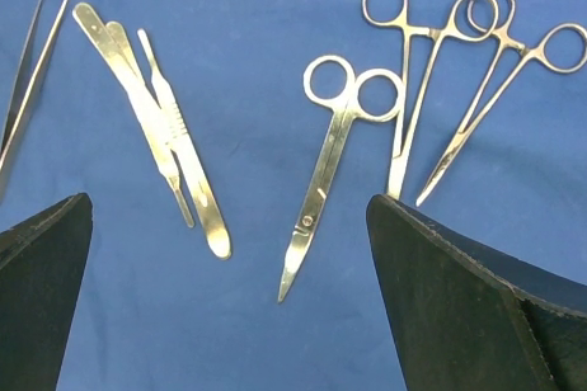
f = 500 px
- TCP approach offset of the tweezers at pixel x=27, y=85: 135 millimeters.
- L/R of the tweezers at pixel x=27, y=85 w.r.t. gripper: Left.
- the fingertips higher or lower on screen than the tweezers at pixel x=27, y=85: Lower.
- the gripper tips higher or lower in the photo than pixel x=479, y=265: Higher.
